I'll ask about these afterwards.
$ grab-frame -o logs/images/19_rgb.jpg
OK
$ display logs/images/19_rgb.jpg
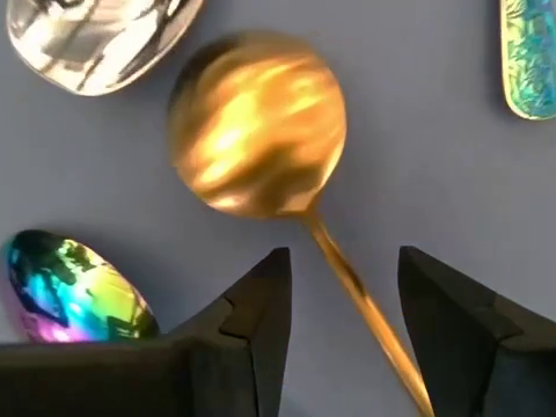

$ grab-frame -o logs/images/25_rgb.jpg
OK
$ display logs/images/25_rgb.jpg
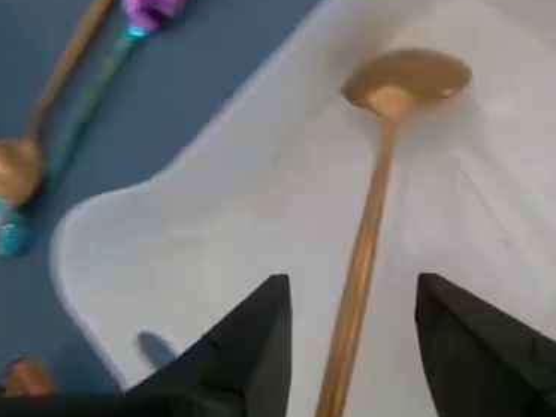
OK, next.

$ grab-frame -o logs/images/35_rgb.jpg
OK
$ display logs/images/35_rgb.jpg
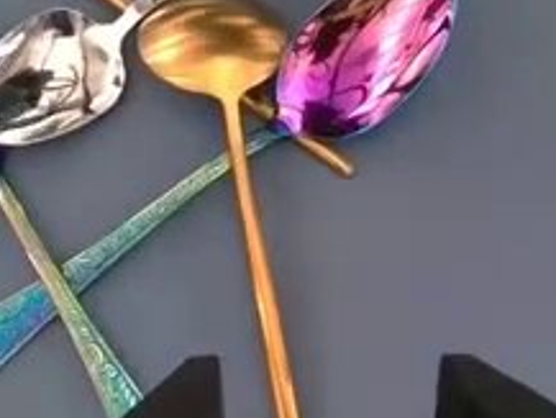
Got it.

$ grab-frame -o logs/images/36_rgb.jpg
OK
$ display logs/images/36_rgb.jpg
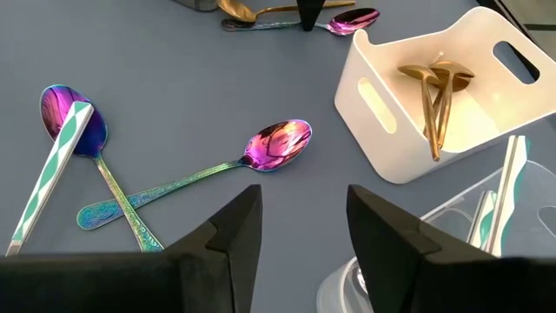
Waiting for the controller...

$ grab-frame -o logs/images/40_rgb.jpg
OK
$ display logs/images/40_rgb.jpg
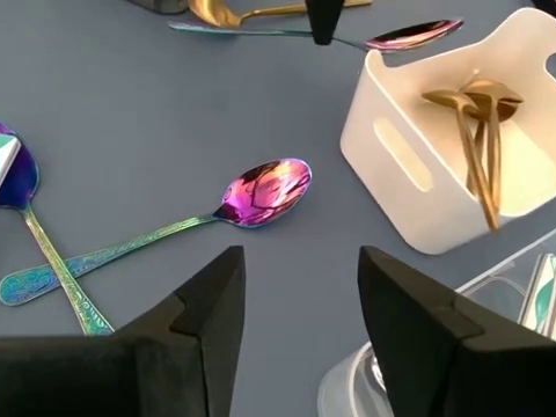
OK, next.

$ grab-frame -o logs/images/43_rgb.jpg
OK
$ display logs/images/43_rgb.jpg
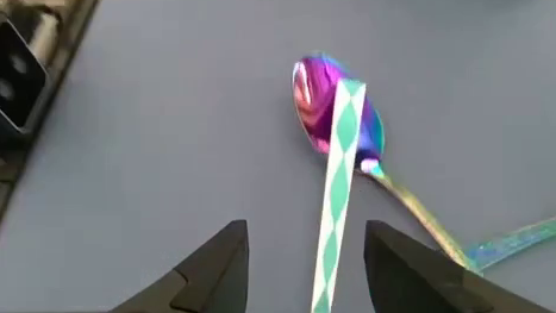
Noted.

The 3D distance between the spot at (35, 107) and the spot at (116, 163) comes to 4.9 cm.
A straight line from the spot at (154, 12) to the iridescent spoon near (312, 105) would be 15.7 cm long.
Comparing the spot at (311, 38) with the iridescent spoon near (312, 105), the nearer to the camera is the iridescent spoon near (312, 105).
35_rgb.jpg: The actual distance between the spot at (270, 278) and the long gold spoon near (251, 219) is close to 2.0 cm.
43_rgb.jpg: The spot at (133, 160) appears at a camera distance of 20.4 cm.
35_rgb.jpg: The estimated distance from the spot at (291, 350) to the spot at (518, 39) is 13.8 cm.
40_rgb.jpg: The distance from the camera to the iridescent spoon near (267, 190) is 25.0 cm.
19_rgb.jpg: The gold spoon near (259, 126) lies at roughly 9.4 cm from the camera.
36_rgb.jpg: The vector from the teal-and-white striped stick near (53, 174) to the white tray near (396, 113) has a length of 27.4 cm.
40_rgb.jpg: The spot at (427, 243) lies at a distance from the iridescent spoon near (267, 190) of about 11.9 cm.
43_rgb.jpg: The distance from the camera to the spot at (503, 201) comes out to 19.0 cm.
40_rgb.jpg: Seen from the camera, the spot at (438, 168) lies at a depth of 22.4 cm.
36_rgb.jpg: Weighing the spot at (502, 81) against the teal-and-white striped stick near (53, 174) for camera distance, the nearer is the teal-and-white striped stick near (53, 174).
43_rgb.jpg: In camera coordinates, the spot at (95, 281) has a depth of 16.4 cm.
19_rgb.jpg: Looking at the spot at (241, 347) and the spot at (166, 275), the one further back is the spot at (166, 275).
